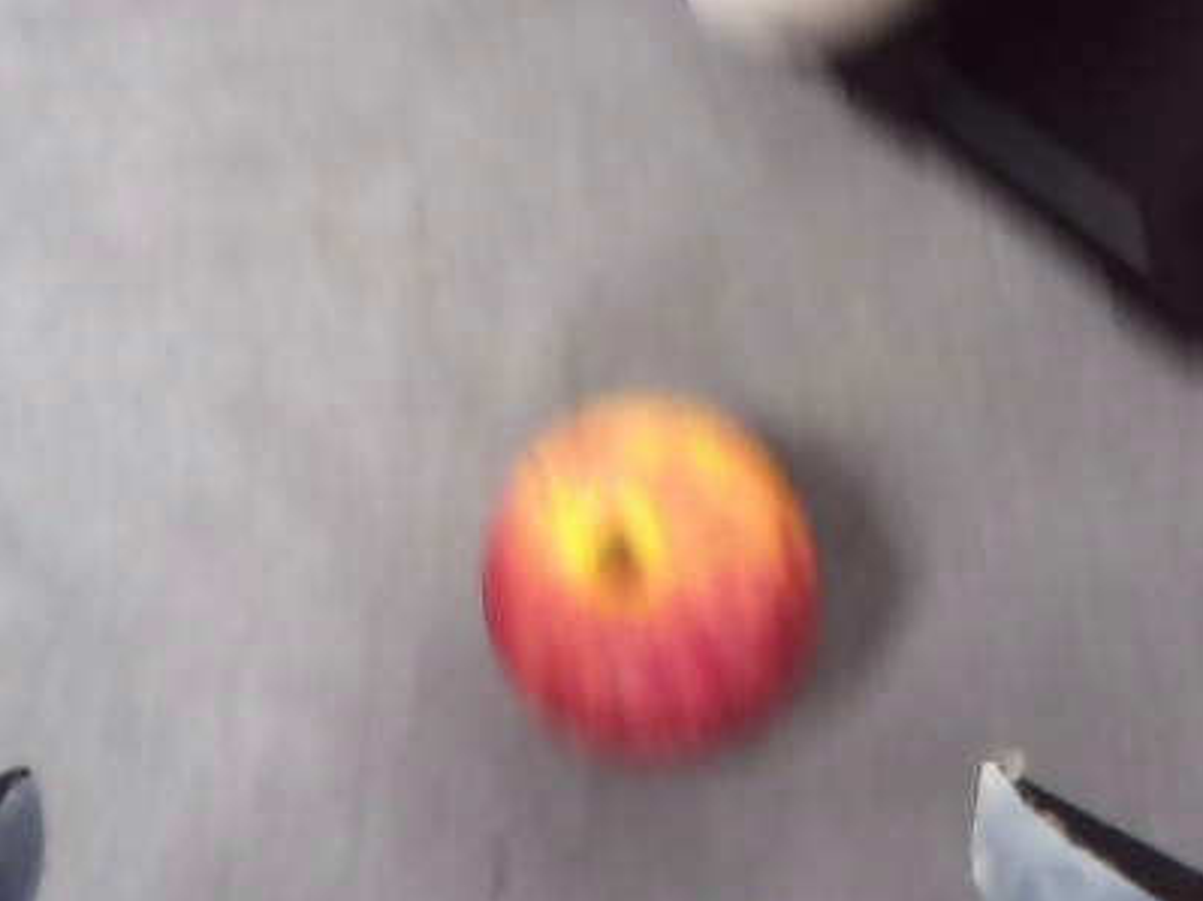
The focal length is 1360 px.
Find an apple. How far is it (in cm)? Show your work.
Pixel: (655, 555)
Edge pixels: (570, 421), (728, 736)
Span in pixels = sqrt((728 - 570)^2 + (736 - 421)^2) = 352 px
Real span ≈ 7.6 cm
Distance = focal length * real span / span in pixels = 1360 * 7.6 / 352 = 29.4 cm
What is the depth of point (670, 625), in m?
0.27
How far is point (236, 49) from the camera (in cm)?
42.4
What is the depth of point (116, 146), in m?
0.43
